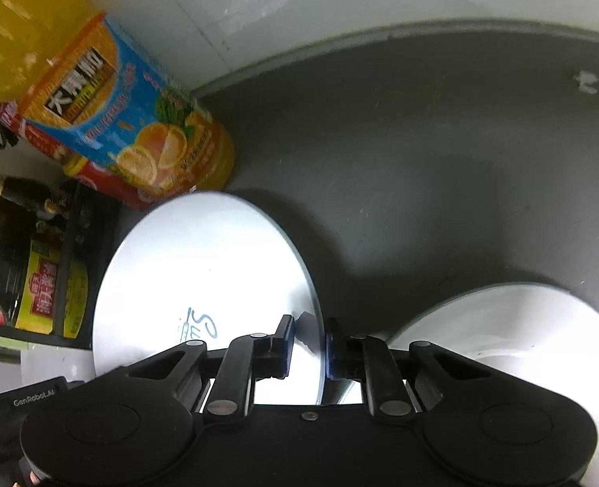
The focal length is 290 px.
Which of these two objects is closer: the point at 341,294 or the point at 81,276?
the point at 341,294

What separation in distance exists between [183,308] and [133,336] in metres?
0.062

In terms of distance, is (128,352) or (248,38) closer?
(248,38)

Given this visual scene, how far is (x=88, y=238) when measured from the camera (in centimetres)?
25.3

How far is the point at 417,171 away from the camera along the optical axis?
17.3 cm

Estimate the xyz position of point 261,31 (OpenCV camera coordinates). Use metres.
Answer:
(-0.029, -0.153, 0.171)

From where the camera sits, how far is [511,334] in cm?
11.2

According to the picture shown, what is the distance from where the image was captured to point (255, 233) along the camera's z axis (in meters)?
0.161

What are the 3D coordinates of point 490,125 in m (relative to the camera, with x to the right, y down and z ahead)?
(0.132, -0.084, 0.162)

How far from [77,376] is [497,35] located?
1.715 feet

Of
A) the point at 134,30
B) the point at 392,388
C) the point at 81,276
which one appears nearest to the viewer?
the point at 392,388

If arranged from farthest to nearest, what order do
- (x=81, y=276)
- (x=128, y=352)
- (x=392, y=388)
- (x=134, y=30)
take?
1. (x=81, y=276)
2. (x=128, y=352)
3. (x=134, y=30)
4. (x=392, y=388)

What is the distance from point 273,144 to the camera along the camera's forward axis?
0.226 metres

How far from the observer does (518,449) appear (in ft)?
0.106

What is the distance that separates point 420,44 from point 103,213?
1.117 feet

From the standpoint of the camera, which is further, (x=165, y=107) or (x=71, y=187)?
(x=71, y=187)

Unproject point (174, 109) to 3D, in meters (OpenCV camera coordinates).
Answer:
(-0.083, -0.089, 0.168)

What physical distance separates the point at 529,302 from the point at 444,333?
45 millimetres

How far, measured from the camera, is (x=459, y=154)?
6.50 inches

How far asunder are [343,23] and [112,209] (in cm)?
29.5

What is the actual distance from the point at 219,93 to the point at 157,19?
8.4 cm

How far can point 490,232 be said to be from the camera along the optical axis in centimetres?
14.4

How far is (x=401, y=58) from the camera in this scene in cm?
17.3
